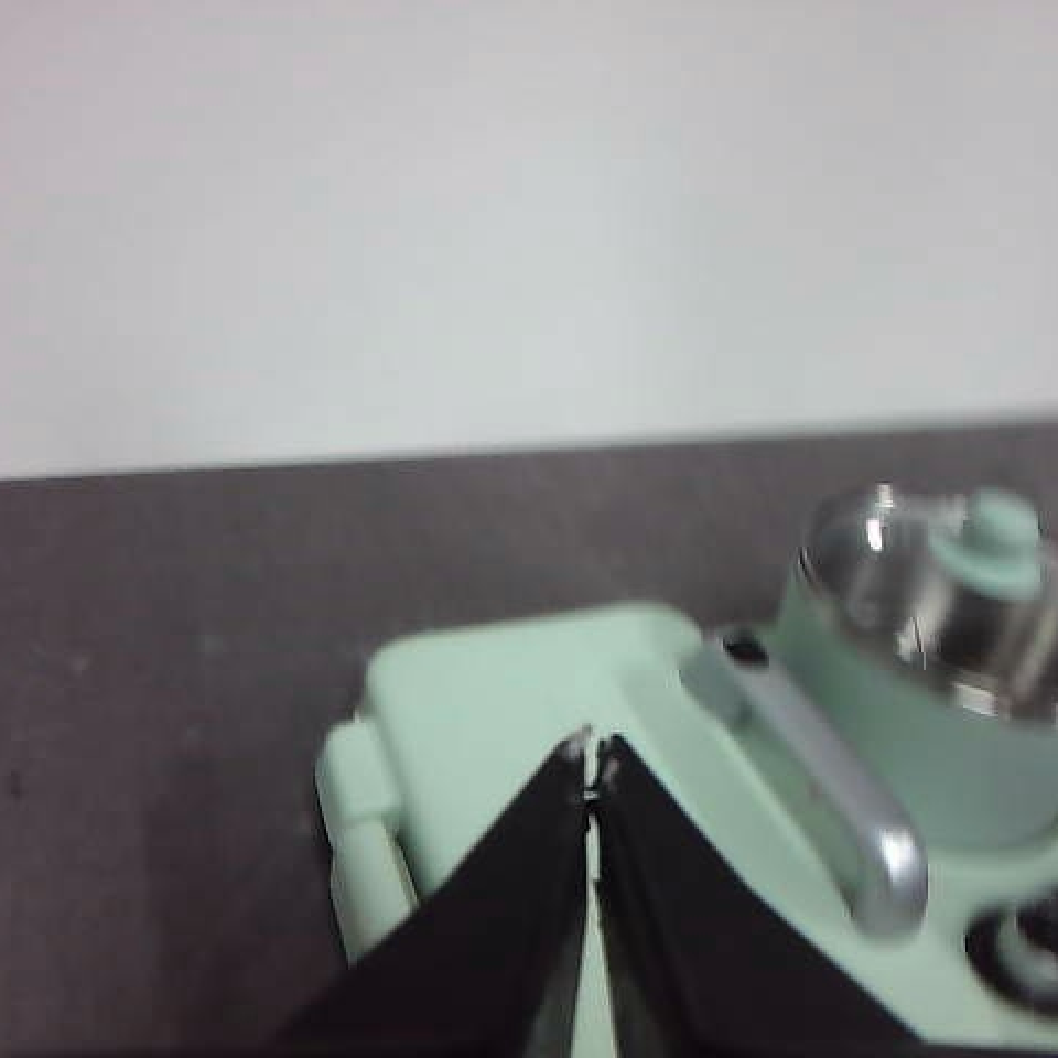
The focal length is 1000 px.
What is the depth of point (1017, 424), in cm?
100.8
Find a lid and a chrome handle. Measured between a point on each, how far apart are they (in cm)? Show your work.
Lid: pixel (988, 578), depth ~ 42.6 cm
Chrome handle: pixel (735, 677), depth ~ 41.2 cm
Offset in the image plane ~ 11.7 cm
Depth offset = 42.6 - 41.2 = 1.4 cm
Distance = sqrt(offset in the image plane**2 + depth offset**2) = sqrt(11.7**2 + 1.4**2) = 11.8 cm
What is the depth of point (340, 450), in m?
0.742
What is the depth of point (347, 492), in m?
0.706
